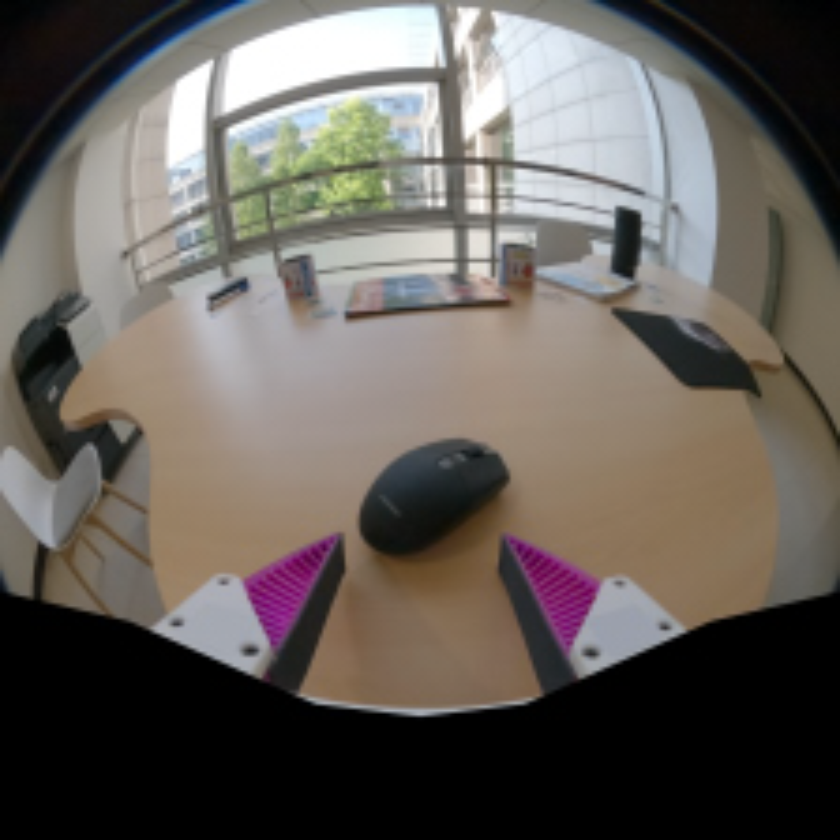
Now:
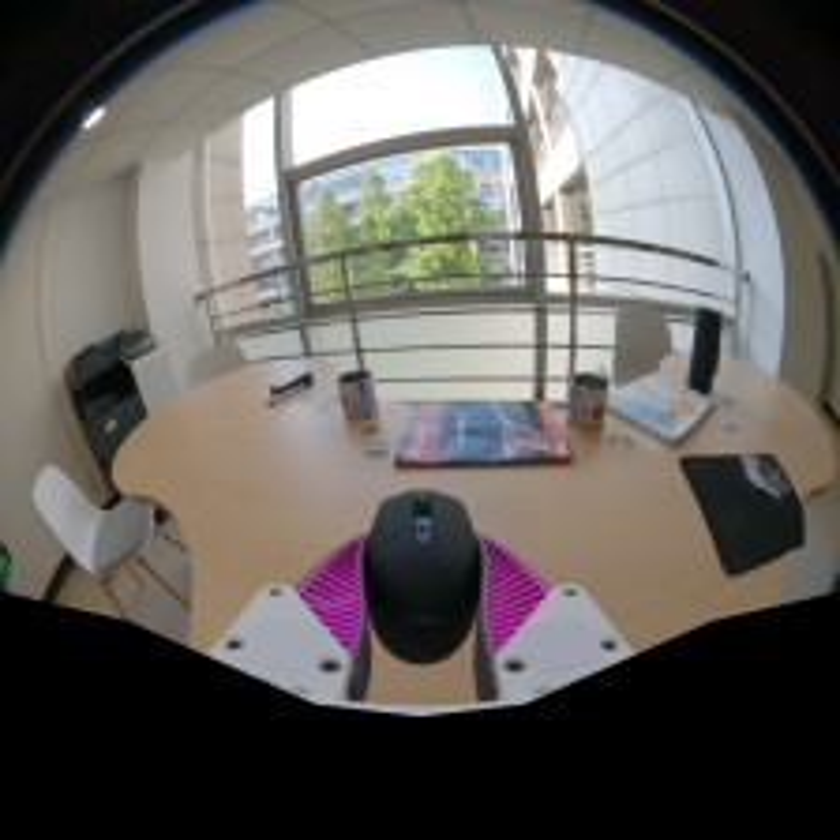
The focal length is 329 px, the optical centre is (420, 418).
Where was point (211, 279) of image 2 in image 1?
[134, 235]
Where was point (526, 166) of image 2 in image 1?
[452, 104]
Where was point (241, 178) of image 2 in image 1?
[170, 135]
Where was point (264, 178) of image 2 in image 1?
[192, 131]
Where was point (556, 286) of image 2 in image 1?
[477, 207]
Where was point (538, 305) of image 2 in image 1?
[458, 223]
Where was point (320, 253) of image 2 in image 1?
[243, 190]
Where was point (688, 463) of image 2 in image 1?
[620, 313]
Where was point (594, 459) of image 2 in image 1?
[530, 304]
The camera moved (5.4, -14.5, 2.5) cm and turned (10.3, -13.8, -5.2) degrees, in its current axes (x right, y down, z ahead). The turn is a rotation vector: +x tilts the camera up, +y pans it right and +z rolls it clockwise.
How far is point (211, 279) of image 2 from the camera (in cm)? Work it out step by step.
In image 1: (134, 235)
Lens distortion: too large to triangulate
Depth ≈ 214.7 cm
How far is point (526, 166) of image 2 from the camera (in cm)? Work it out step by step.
In image 1: (452, 104)
Lens distortion: too large to triangulate
Depth ≈ 132.6 cm
